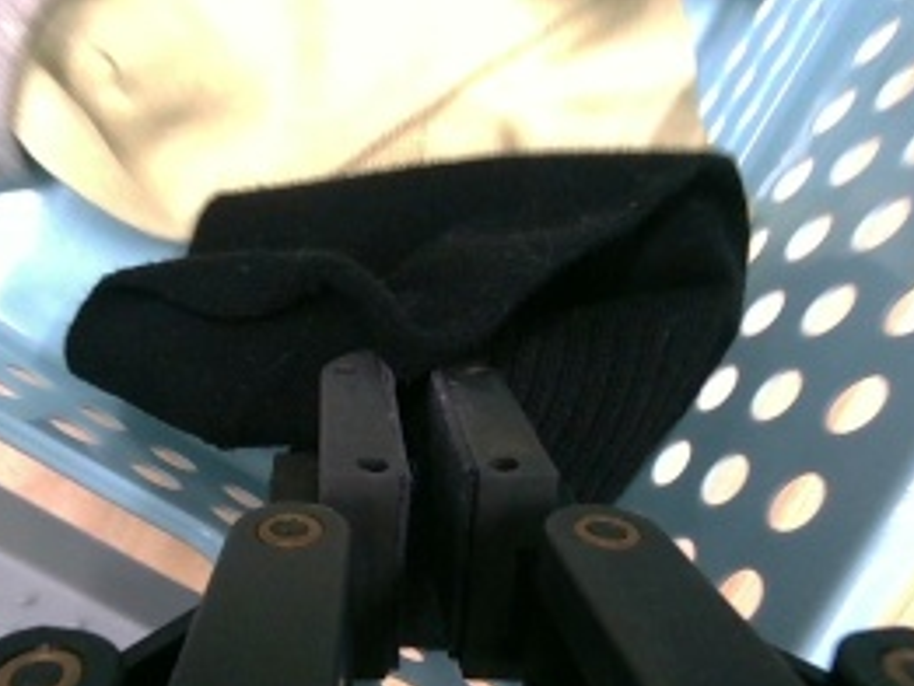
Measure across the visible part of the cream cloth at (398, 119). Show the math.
Actual size ~ 13.6 cm
Opposite edges: (15, 119), (691, 119)
Apparent size = 691 - 15 = 676 px
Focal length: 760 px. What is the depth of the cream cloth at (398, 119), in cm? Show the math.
Distance from the camera = focal length * actual size / apparent size = 760 * 13.6 / 676 = 15.3 cm
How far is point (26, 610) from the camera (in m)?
0.084
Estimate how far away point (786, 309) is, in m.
0.120
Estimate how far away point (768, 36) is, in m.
0.164
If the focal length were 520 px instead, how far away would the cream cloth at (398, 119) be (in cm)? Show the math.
Distance from the camera = focal length * actual size / apparent size = 520 * 13.6 / 676 = 10.5 cm
